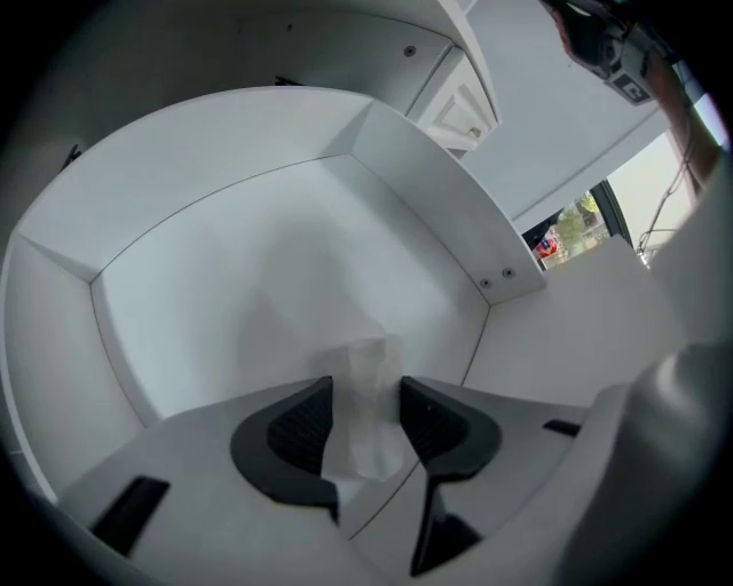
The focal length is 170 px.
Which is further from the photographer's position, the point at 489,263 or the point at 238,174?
the point at 489,263

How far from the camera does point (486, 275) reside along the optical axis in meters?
0.183

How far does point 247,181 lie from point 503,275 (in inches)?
11.03

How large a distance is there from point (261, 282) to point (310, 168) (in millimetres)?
129

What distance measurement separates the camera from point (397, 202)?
186mm

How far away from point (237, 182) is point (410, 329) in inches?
7.77

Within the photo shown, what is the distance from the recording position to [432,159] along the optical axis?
145 mm

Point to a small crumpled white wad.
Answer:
[369,365]

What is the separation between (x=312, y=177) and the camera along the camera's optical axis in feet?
0.485

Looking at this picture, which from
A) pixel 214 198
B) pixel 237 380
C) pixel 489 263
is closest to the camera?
pixel 237 380

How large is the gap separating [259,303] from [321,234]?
7.2 centimetres

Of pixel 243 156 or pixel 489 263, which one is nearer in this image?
pixel 243 156

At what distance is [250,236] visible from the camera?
0.360ft

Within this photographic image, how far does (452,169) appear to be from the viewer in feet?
0.459

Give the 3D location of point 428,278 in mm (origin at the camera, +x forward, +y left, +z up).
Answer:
(168, -65, 13)

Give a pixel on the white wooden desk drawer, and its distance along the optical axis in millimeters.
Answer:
(230, 264), 99 millimeters

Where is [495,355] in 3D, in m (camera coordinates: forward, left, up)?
(0.143, -0.130, -0.064)

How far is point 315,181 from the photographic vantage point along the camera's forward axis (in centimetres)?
14.8

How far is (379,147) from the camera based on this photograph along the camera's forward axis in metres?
0.163
